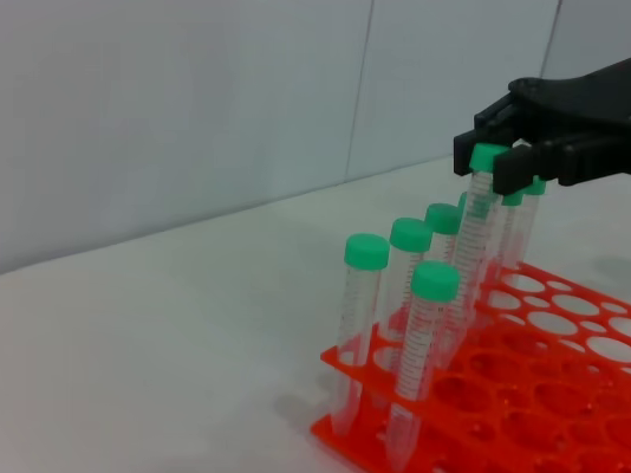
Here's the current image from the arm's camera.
depth check: the spot at (69, 47) beyond the spot at (466, 89)?
[a] No [b] Yes
[a]
What's nearer the camera in this picture, the spot at (202, 13) or the spot at (312, 164)?
[a] the spot at (312, 164) [b] the spot at (202, 13)
[b]
From the camera's point of view, how much farther is the spot at (401, 168) than the spot at (617, 409)?
[a] 24 centimetres [b] 47 centimetres [c] 172 centimetres [d] 89 centimetres
[b]
